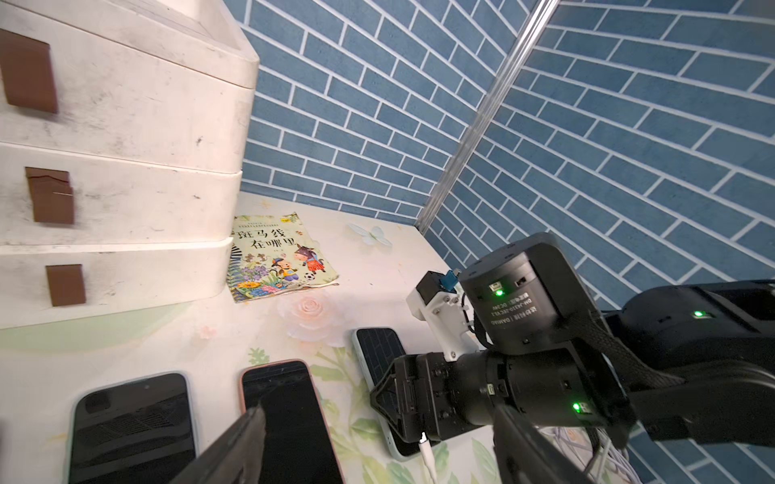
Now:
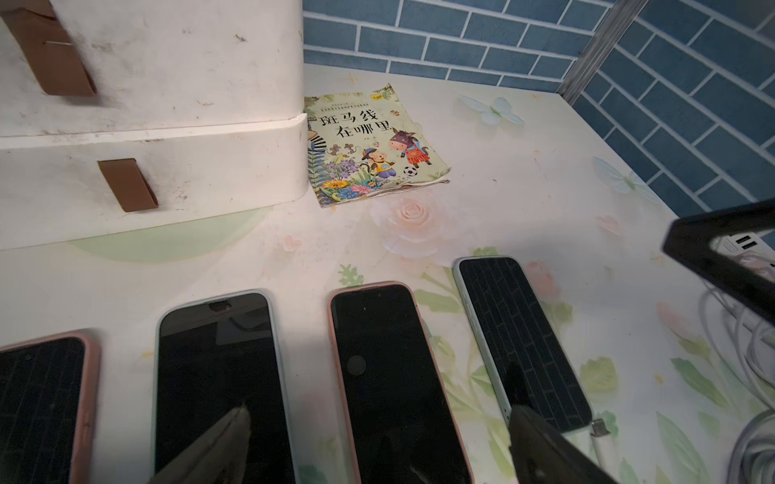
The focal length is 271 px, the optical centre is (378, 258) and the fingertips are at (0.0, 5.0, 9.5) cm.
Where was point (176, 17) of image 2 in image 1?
[155, 184]
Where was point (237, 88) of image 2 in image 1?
[184, 221]
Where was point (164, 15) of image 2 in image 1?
[147, 183]
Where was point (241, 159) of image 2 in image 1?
[174, 266]
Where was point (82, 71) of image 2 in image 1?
[72, 209]
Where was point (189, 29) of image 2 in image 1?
[162, 191]
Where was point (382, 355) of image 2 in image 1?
[283, 416]
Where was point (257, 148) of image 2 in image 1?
[190, 259]
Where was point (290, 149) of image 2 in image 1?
[217, 261]
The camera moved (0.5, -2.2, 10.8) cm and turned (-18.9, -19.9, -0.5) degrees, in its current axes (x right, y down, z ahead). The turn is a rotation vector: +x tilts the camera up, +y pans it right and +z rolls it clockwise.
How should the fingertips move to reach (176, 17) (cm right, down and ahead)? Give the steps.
In image 1: (155, 184)
Lens distortion: small
Without the rotation = (155, 184) rotated by (18.9, 19.9, 0.5) degrees = (264, 100)
Parallax in x = 264 - 176 = 88 px
Pixels from centre = 264 - 378 = -114 px
Depth = (focal length * move right - pixels from centre * move ahead) / parallax = (271 * 0.5 - (-114) * 10.8) / 88 = (135.5 - (-1231.2)) / 88 = 1366.7 / 88 = 15.5 cm
Right of the camera ~ -11.5 cm
Down from the camera ~ -12.9 cm
Offset = (right, down, depth) - fingertips = (-11.5, -12.9, 15.5) - (0.0, 5.0, 9.5) = (-11.5, -17.9, 6.0) cm
Between the fingers? no
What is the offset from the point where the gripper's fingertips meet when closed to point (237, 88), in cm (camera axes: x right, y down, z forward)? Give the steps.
In image 1: (184, 221)
Lens distortion: small
Without the rotation = (184, 221) rotated by (18.9, 19.9, 0.5) degrees = (292, 135)
Parallax in x = 292 - 237 = 55 px
Pixels from centre = 292 - 378 = -86 px
Depth = (focal length * move right - pixels from centre * move ahead) / parallax = (271 * 0.5 - (-86) * 10.8) / 55 = (135.5 - (-928.8)) / 55 = 1064.3 / 55 = 19.4 cm
Right of the camera ~ -10.1 cm
Down from the camera ~ -11.5 cm
Offset = (right, down, depth) - fingertips = (-10.1, -11.5, 19.4) - (0.0, 5.0, 9.5) = (-10.1, -16.5, 9.9) cm
Between the fingers? no
